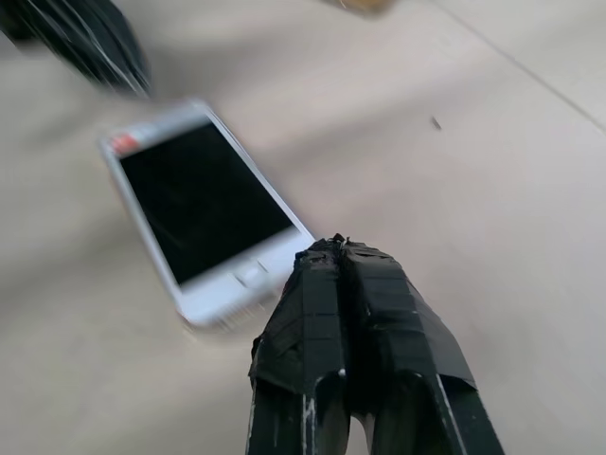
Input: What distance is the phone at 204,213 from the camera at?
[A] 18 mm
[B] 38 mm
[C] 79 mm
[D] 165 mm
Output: D
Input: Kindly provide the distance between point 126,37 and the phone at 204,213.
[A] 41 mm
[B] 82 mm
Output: B
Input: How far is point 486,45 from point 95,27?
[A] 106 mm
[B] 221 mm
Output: B
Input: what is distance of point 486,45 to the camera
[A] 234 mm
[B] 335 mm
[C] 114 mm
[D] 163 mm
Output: A
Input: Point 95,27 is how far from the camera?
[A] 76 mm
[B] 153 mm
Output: B
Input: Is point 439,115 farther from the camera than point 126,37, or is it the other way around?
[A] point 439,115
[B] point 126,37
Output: A
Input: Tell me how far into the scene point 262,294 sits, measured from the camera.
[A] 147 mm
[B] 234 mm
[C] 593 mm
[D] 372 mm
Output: A
